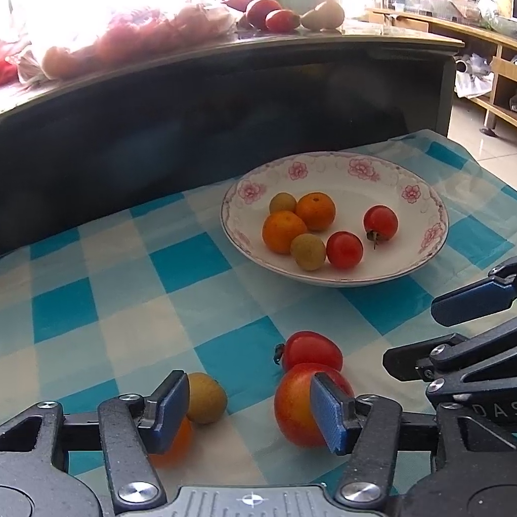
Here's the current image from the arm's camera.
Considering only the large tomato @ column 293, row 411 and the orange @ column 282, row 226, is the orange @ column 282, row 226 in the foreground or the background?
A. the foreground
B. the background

B.

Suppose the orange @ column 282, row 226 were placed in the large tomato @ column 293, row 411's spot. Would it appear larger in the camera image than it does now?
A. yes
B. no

A.

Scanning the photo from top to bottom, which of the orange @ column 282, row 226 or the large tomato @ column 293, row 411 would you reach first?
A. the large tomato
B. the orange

B.

